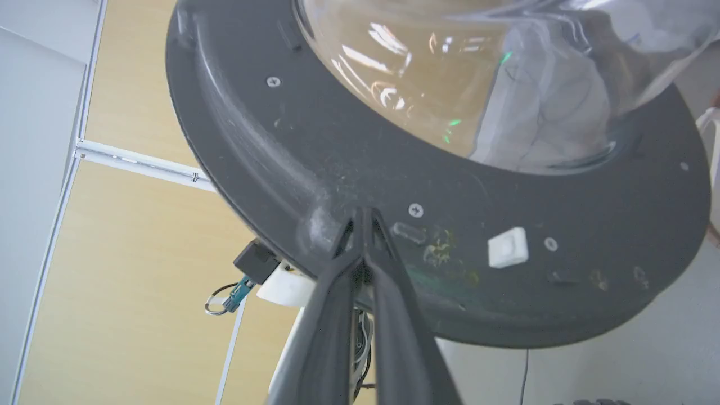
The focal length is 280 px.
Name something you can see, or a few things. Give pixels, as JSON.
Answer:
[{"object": "washing machine door", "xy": [590, 224]}]

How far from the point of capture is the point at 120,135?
1092 mm

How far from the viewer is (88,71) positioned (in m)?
1.035

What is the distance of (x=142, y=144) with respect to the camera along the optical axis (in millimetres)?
1106

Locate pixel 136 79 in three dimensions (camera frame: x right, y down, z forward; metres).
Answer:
(-0.868, -0.471, 1.053)

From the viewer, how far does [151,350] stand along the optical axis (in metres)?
0.861

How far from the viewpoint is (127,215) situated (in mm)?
1075

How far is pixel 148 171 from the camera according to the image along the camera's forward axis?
110.2 cm

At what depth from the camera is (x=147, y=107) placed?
3.599 feet

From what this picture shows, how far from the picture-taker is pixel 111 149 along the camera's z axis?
1.082 m

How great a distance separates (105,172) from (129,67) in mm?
430

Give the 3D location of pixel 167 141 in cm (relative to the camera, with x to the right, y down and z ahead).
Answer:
(-78.3, -23.7, 111.8)
